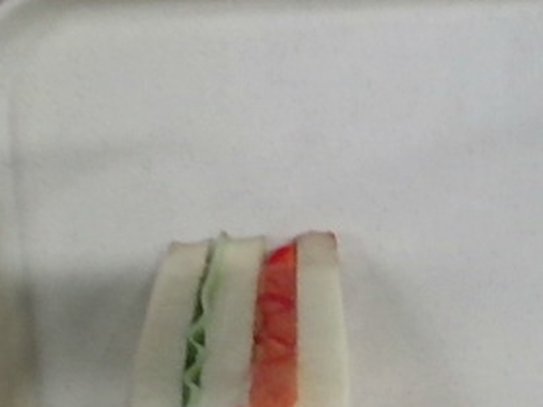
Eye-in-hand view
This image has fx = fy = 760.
Q: Compute the depth of pixel [306, 16] in camera coordinates.
(1) 21.3 cm (2) 11.1 cm
A: 1
Q: Find the depth of pixel [100, 398].
(1) 21.6 cm (2) 31.8 cm
A: 1
Q: What depth does the camera see pixel [176, 386] at?
(1) 15.9 cm (2) 9.6 cm (3) 5.8 cm
A: 1
Q: Could you check if pixel [203, 221] is closer to the camera than 9 cm?
(1) Yes (2) No
A: 2
Q: Find the distance between pixel [86, 71] and the camera.
(1) 67.5 cm (2) 31.5 cm (3) 46.1 cm (4) 21.6 cm
A: 4
Q: Pixel [477, 402] — depth?
(1) 12.5 cm (2) 21.0 cm
A: 2
